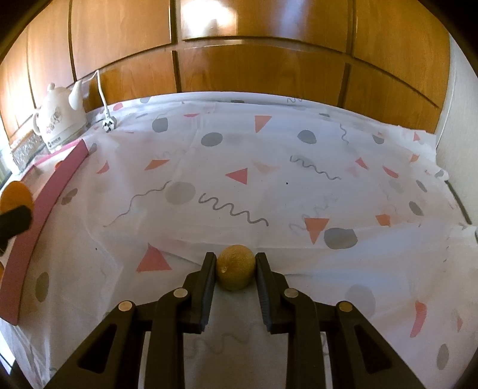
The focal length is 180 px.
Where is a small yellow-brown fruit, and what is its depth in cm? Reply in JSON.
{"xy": [236, 271], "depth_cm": 10.4}
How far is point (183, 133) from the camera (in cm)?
25.5
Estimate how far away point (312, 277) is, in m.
0.115
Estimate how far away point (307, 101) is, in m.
0.327
